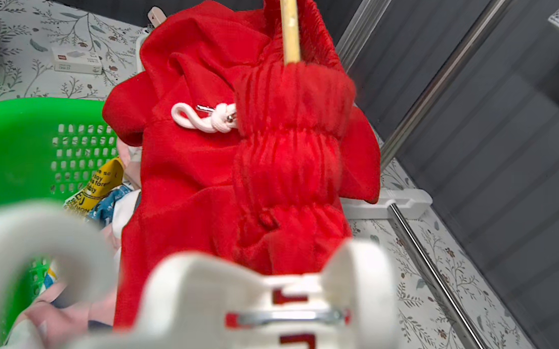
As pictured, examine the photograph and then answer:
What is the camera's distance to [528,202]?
1.870 feet

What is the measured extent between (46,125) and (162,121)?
0.571 ft

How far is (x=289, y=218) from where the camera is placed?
0.10 m

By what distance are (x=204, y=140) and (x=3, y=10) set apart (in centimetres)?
50.5

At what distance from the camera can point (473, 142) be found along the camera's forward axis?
2.145ft

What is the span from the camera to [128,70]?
1.714 ft

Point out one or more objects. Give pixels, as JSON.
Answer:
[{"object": "white clothespin", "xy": [252, 316]}]

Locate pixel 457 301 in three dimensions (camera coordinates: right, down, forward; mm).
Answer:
(256, 168, 475)

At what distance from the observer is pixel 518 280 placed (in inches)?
22.84

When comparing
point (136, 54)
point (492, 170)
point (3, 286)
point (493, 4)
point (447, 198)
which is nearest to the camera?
point (3, 286)

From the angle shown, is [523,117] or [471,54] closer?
[471,54]

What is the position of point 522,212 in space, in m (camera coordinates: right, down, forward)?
(0.433, 0.062, 0.577)

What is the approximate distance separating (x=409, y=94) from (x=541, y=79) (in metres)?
0.27

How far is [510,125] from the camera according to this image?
1.959ft

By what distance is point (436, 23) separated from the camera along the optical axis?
0.73 m

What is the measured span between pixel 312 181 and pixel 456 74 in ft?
1.21

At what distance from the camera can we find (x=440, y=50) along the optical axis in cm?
72.1

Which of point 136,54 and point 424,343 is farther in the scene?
point 136,54
